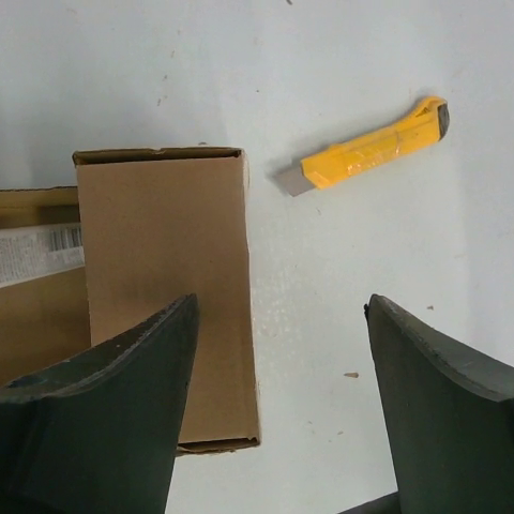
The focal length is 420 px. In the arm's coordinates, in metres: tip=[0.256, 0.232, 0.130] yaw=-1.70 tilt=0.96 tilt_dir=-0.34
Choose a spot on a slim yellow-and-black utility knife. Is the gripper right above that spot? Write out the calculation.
Slim yellow-and-black utility knife: pixel (366, 157)
Where the gripper would land: (229, 294)
Error right in the image ≈ 0.090 m
Error up in the image ≈ 0.090 m
Image right, in the arm's axes = (cos(yaw), sin(yaw)) = (cos(-1.70), sin(-1.70)) = (-0.129, -0.992)
Image up, in the arm's axes = (-sin(yaw), cos(yaw)) = (0.992, -0.129)
Move = error right × image right + error up × image up = 0.090 × (-0.129, -0.992) + 0.090 × (0.992, -0.129) = (0.078, -0.101) m
New position = tip + move = (0.256, 0.232) + (0.078, -0.101) = (0.334, 0.131) m
Distance to move = √(0.078² + (-0.101)²) = 0.128 m
Lined up (within 0.02 m)? 0.128 ≥ 0.02, so no
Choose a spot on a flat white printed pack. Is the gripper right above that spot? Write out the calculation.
Flat white printed pack: pixel (8, 260)
Where the gripper would land: (229, 294)
Error right in the image ≈ -0.117 m
Error up in the image ≈ 0.020 m
Image right, in the arm's axes = (cos(yaw), sin(yaw)) = (cos(-1.70), sin(-1.70)) = (-0.129, -0.992)
Image up, in the arm's axes = (-sin(yaw), cos(yaw)) = (0.992, -0.129)
Move = error right × image right + error up × image up = -0.117 × (-0.129, -0.992) + 0.020 × (0.992, -0.129) = (0.035, 0.113) m
New position = tip + move = (0.256, 0.232) + (0.035, 0.113) = (0.291, 0.345) m
Distance to move = √(0.035² + 0.113²) = 0.118 m
Lined up (within 0.02 m)? 0.118 ≥ 0.02, so no
